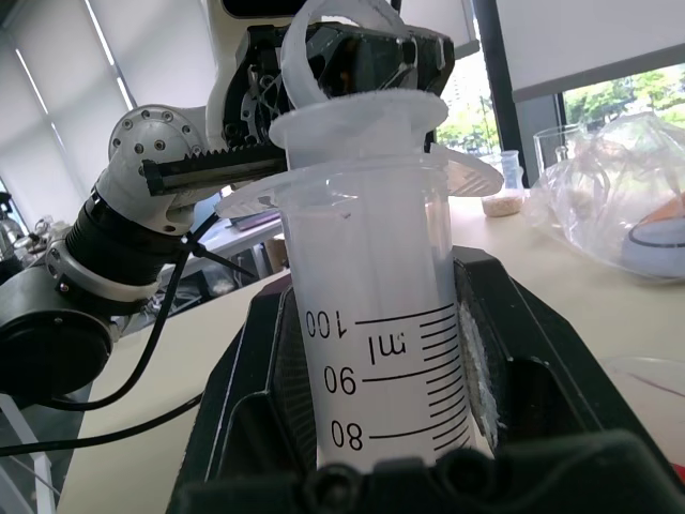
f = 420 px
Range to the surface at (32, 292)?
I'd say 248 millimeters.
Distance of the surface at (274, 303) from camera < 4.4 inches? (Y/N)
Y
